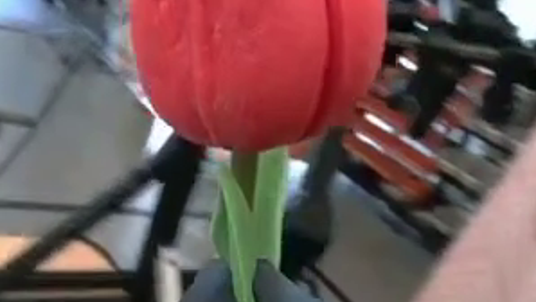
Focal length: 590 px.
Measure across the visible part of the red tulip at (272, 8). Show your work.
Real size ≈ 4.1 cm
Opposite edges: (130, 8), (385, 8)
Apparent size = 385 − 130 = 255 px
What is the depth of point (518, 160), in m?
1.97
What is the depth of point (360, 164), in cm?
407.5
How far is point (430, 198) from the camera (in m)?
3.67
